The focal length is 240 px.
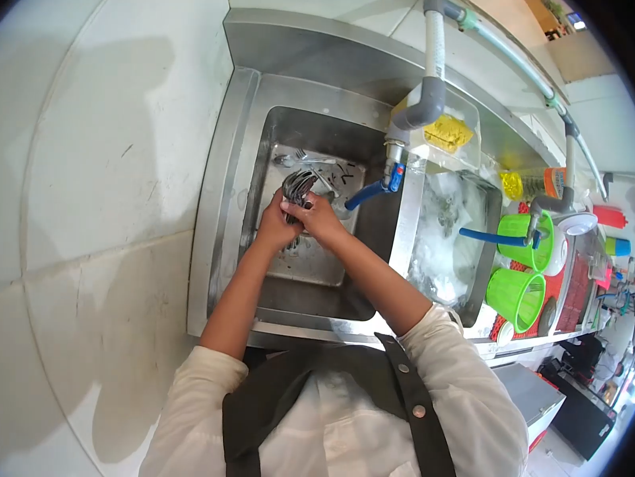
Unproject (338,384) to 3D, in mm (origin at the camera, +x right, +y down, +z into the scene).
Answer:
(24, 148, 216)

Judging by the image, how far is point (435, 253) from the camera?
1.942 feet

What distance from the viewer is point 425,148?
47.1cm

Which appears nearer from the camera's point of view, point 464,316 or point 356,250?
point 356,250

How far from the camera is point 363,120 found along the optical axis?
0.458 meters

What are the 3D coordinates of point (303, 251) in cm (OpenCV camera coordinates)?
(-4.2, 3.8, 73.7)

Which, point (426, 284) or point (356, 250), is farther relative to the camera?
point (426, 284)

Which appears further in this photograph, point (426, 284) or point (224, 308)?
point (426, 284)

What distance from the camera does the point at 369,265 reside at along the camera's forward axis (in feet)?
1.156

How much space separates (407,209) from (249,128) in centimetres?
35.9

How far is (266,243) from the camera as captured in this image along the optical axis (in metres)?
0.388

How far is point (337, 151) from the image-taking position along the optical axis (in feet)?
2.381

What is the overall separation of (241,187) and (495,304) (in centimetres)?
72.3

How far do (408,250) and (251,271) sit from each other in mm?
333

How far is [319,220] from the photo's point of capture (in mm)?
376

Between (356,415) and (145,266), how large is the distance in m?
0.275

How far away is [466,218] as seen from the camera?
0.600 m

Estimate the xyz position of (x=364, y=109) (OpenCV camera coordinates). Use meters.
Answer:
(0.105, -0.274, 0.460)

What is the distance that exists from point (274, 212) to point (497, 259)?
0.632m

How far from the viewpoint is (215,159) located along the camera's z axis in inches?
15.95

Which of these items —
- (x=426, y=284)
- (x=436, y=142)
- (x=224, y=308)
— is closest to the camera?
(x=224, y=308)

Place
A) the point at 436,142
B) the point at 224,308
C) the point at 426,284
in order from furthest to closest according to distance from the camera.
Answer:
the point at 426,284 → the point at 436,142 → the point at 224,308

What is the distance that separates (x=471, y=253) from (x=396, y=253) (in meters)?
0.315
